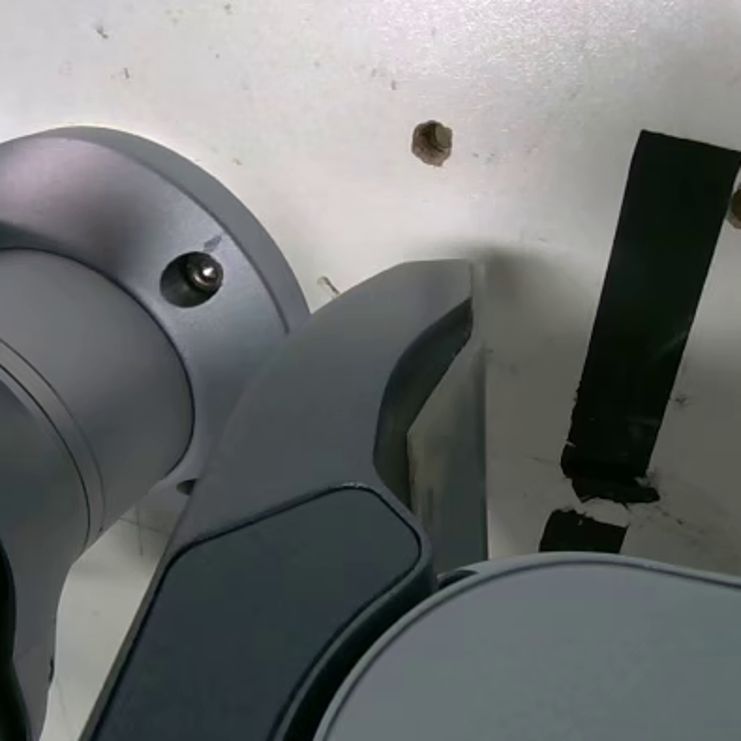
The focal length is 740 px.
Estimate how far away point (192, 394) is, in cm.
16.8
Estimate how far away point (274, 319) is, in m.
0.159
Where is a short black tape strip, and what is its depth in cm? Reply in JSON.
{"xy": [653, 302], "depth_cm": 14.7}
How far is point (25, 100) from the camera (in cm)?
16.5
